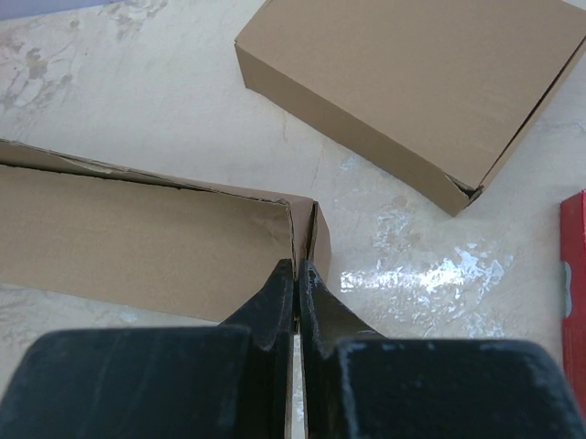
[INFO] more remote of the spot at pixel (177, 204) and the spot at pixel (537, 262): The spot at pixel (537, 262).
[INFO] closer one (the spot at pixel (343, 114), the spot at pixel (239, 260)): The spot at pixel (239, 260).
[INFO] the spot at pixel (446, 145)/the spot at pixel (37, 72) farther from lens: The spot at pixel (37, 72).
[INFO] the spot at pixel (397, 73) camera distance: 30.5 cm.
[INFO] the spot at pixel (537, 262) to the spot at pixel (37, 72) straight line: 59.9 cm.
